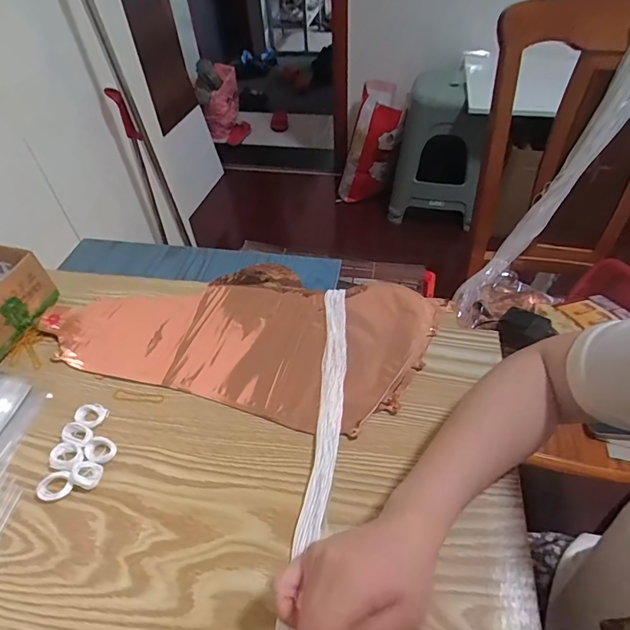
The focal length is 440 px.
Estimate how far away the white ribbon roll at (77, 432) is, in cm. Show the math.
Endpoints: (62, 429), (92, 438)
Physical size ≈ 2.9 cm
Apparent size = √((92 - 62)² + (438 - 429)²) = 31 px
Distance = focal length × physical size / apparent size = 440 × 2.9 / 31 = 41.2 cm
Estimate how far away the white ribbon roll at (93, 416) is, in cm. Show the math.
Endpoints: (74, 415), (108, 415)
Physical size ≈ 3.3 cm
Apparent size = 108 - 74 = 34 px
Distance = focal length × physical size / apparent size = 440 × 3.3 / 34 = 42.7 cm
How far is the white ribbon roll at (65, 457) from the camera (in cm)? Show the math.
Endpoints: (49, 456), (83, 456)
Physical size ≈ 3.2 cm
Apparent size = 83 - 49 = 34 px
Distance = focal length × physical size / apparent size = 440 × 3.2 / 34 = 41.4 cm
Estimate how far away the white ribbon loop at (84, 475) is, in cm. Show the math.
Endpoints: (70, 474), (102, 474)
Physical size ≈ 2.9 cm
Apparent size = 102 - 70 = 32 px
Distance = focal length × physical size / apparent size = 440 × 2.9 / 32 = 39.9 cm
